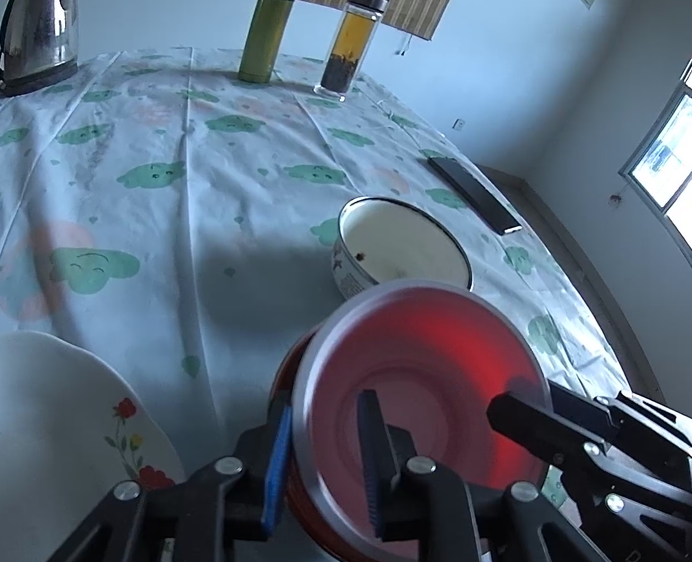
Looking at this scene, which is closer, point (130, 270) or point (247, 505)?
point (247, 505)

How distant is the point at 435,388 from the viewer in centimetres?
16.4

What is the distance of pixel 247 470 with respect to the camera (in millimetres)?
71

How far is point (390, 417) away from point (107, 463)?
5.40 inches

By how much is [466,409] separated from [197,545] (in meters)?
0.143

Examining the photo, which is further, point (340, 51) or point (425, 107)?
point (425, 107)

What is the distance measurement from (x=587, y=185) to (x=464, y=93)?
1.468 metres

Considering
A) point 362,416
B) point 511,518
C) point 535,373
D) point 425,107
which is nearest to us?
point 511,518

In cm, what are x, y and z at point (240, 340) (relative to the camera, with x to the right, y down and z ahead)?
(-6.3, 3.5, 19.3)

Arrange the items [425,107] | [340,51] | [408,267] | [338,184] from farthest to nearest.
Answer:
[425,107] → [340,51] → [338,184] → [408,267]

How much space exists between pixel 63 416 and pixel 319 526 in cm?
12.5

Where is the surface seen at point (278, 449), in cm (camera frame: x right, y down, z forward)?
(-1.8, 4.6, 8.3)

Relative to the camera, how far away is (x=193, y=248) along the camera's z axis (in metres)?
0.225

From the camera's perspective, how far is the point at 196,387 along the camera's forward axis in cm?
16.4

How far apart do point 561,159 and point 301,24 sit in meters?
2.610

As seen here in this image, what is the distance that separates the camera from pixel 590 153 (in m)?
2.394

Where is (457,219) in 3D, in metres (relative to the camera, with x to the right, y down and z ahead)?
(0.134, -0.075, 0.390)

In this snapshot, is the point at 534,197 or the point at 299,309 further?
the point at 534,197

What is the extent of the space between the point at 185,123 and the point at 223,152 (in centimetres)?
8.6

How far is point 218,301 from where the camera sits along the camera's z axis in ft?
0.672

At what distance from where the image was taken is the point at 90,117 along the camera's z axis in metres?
0.300

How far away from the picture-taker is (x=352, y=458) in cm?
14.1

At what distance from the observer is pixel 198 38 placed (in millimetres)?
1318
